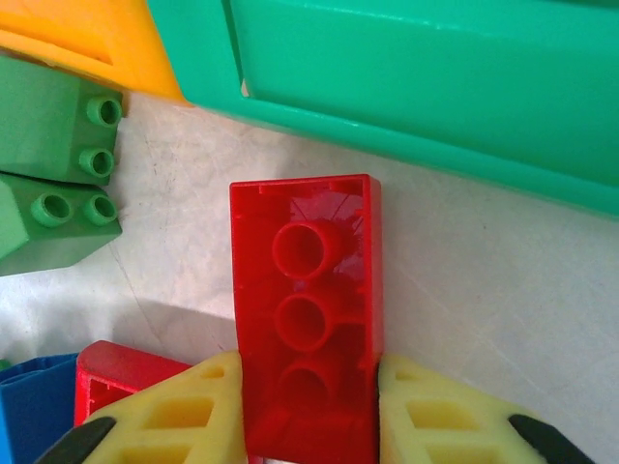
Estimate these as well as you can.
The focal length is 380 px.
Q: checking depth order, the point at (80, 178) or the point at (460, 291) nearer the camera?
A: the point at (460, 291)
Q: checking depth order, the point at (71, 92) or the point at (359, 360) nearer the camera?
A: the point at (359, 360)
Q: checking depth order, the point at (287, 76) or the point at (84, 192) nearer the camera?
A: the point at (287, 76)
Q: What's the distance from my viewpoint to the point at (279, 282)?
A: about 3.4 in
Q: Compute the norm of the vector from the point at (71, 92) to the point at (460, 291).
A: about 4.8 in
